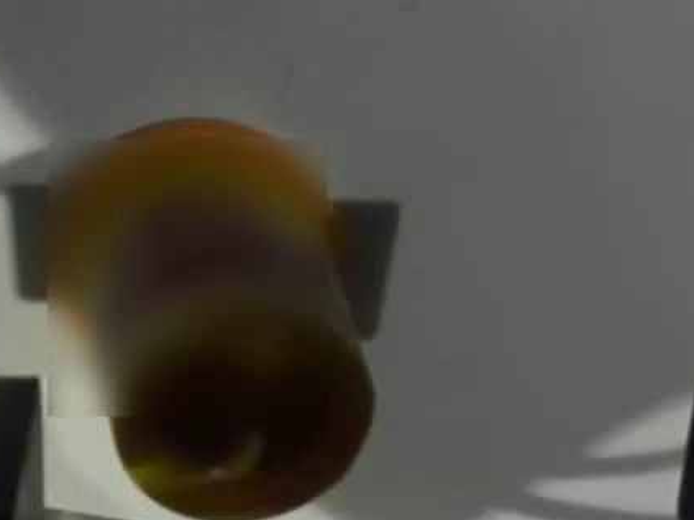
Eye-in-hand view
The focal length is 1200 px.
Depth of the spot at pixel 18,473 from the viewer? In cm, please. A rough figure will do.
13 cm.
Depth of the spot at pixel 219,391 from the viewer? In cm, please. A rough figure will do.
17 cm.
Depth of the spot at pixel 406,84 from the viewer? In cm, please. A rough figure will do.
22 cm.
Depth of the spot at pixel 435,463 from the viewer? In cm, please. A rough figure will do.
26 cm.
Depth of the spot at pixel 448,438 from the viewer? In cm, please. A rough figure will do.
26 cm.
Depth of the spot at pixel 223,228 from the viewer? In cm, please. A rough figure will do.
19 cm.
